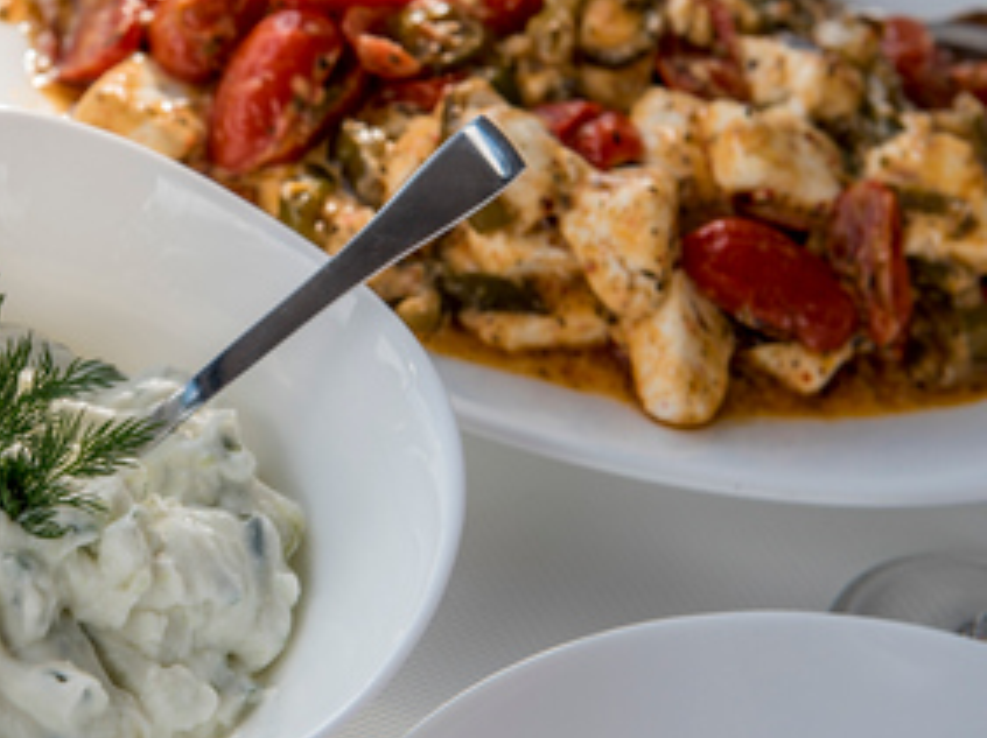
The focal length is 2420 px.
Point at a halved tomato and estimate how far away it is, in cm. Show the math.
Position in the image: (771, 281)
Endpoints: (687, 236), (855, 330)
Apparent size = √((855 - 687)² + (330 - 236)²) = 193 px
True size ≈ 4.1 cm
Distance = focal length · true size / apparent size = 2420 · 4.1 / 193 = 51.4 cm
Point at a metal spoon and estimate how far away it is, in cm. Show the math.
Position in the image: (365, 253)
Endpoints: (148, 445), (505, 138)
Apparent size = √((505 - 148)² + (445 - 138)²) = 471 px
True size ≈ 8.3 cm
Distance = focal length · true size / apparent size = 2420 · 8.3 / 471 = 42.6 cm
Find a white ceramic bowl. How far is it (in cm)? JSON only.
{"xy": [120, 309], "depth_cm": 45.5}
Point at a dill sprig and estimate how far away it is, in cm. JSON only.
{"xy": [15, 393], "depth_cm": 41.3}
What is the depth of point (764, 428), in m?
0.505
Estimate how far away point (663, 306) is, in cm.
50.5
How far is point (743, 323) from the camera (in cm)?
51.9
